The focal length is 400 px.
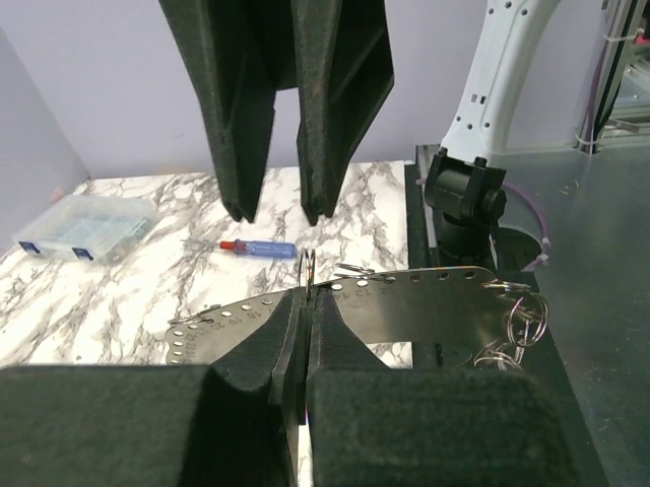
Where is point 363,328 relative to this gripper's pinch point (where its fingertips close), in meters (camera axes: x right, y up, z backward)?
(0.021, -0.015, -0.018)

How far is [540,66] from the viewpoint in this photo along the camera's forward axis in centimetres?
65.4

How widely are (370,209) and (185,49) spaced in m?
0.543

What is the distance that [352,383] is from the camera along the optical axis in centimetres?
3.3

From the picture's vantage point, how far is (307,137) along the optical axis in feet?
0.412

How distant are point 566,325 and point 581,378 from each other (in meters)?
0.068

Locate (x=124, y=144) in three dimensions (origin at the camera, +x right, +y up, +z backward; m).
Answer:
(-0.442, 0.225, -0.855)

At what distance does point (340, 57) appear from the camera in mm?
140

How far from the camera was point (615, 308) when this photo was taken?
17.75 inches

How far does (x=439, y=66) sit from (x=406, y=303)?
64.3 centimetres

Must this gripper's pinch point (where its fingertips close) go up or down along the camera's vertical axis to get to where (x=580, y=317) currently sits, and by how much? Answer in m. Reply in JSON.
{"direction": "down", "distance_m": 0.059}

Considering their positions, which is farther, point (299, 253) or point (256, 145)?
point (299, 253)

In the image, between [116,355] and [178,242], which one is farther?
[178,242]

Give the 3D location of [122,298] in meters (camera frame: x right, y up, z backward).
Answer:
(-0.300, -0.073, -0.576)

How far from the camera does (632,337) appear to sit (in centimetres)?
42.2

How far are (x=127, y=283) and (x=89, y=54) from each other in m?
0.459

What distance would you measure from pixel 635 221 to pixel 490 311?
53.8 centimetres

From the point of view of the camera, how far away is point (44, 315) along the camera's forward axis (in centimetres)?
57.2

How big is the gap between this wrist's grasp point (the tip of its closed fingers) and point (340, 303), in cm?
1.7

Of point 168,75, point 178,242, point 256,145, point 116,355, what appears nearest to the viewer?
point 256,145

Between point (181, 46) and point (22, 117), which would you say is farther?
point (22, 117)

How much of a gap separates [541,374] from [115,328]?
1.717 ft

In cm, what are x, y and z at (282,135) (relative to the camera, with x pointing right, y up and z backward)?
(-9.0, 22.4, -78.8)

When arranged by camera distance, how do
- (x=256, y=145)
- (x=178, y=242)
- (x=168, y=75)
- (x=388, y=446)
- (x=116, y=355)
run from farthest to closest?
(x=168, y=75), (x=178, y=242), (x=116, y=355), (x=256, y=145), (x=388, y=446)

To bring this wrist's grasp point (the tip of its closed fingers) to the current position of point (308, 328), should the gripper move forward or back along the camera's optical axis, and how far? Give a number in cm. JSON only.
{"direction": "back", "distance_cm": 4.2}

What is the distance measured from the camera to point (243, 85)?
0.468 feet

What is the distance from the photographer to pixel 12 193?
733mm
